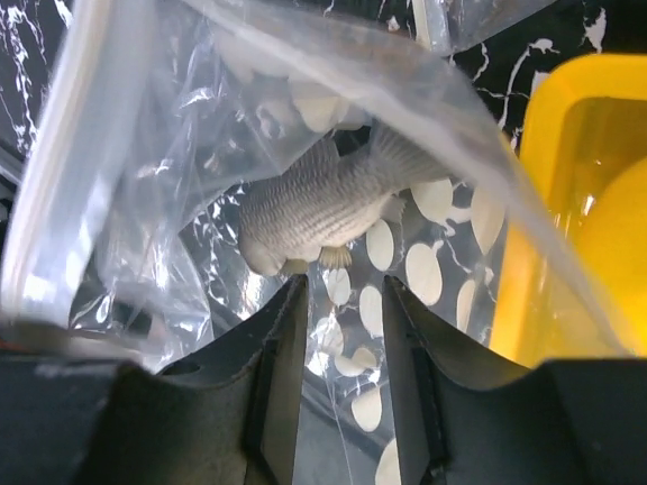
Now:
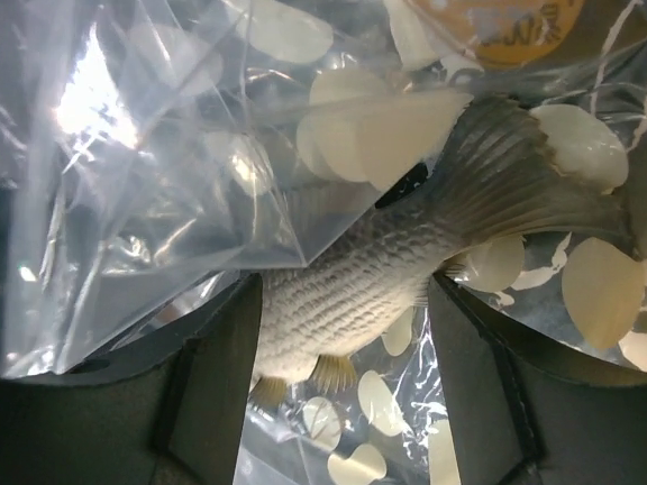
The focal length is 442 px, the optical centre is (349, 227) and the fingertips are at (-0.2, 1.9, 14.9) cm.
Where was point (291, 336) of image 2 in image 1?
[300, 235]
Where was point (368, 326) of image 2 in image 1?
[351, 230]
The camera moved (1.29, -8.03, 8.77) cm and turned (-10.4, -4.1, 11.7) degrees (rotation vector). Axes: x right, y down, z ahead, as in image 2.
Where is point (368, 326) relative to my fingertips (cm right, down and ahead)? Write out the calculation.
Match in image 1: (351, 230)
Lens distortion: small
Without the rotation = (351, 230) rotated by (10.4, 4.1, -11.7) degrees = (375, 146)
Disparity in y = 146 − 326 = -180 px
Pixels from centre = 146 − 227 = -81 px
Depth = (focal length × move down − pixels from centre × move ahead) ÷ disparity = (442 × (-8.03) − (-81) × 8.77) ÷ (-180) = (-3549.26 − (-710.37)) ÷ (-180) = -2838.89 ÷ (-180) = 15.8 cm
Right of the camera = (x − centre x) × depth ÷ focal length = (368 − 349) × 15.8 ÷ 442 = 0.7 cm
Down from the camera = (y − centre y) × depth ÷ focal length = (326 − 227) × 15.8 ÷ 442 = 3.5 cm
Offset = (right, down, depth) − fingertips = (0.7, 3.5, 15.8) − (-0.2, 1.9, 14.9) = (0.9, 1.6, 0.9) cm
Between the fingers? maybe
